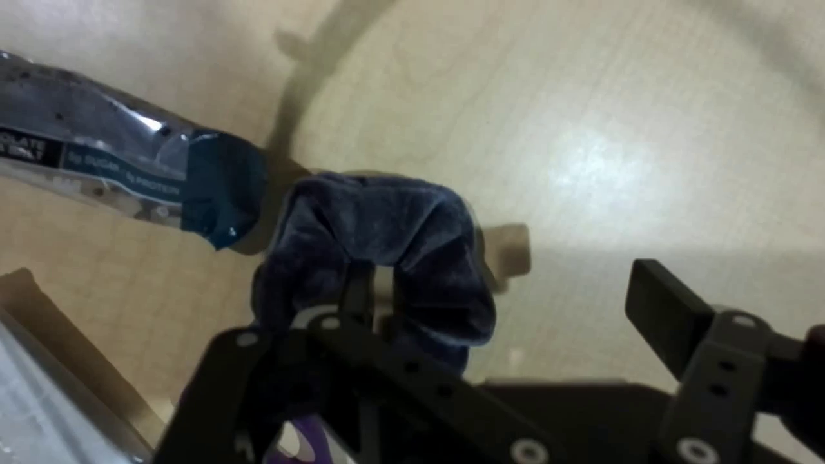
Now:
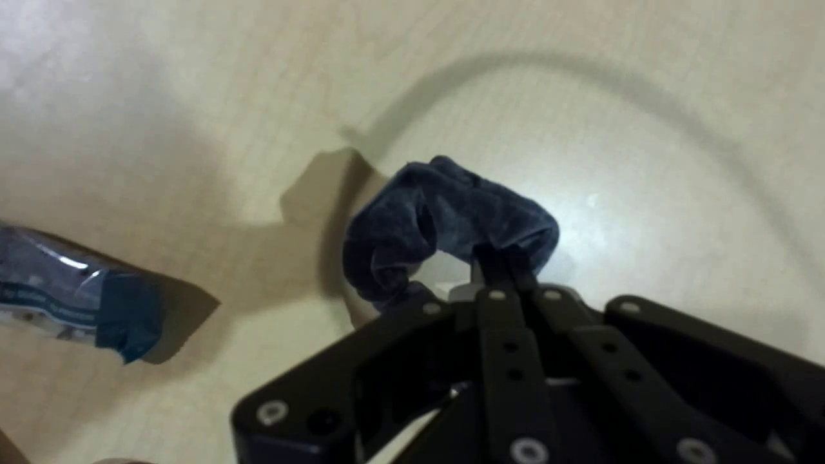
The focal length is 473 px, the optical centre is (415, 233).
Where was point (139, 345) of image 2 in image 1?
[231, 229]
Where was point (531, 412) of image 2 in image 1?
on the gripper
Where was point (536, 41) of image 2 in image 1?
out of view
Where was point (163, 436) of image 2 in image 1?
hidden
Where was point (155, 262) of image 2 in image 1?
[244, 129]
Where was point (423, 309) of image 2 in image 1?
on the gripper
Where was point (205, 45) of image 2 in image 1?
out of view
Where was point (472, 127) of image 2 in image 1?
out of view
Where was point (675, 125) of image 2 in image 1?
out of view
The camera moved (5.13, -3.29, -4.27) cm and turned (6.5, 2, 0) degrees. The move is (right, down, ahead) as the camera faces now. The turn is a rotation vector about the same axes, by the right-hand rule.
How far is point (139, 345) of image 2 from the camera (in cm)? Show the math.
Match in image 1: (231, 229)
Lens distortion: small
Without the rotation = (231, 229) rotated by (-6.5, -2, 0) degrees = (211, 283)
Shift in x = 211 − 139 = 72 px
Pixels from centre = 211 − 415 = -204 px
Depth = (focal length × move right − pixels from centre × move ahead) / shift = (473 × 5.13 − (-204) × (-4.27)) / 72 = (2426.49 − 871.08) / 72 = 1555.41 / 72 = 21.6 cm
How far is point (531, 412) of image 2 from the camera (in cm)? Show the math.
Match in image 1: it moves with the camera, so can't triangulate
Depth by eye ≈ 7.8 cm
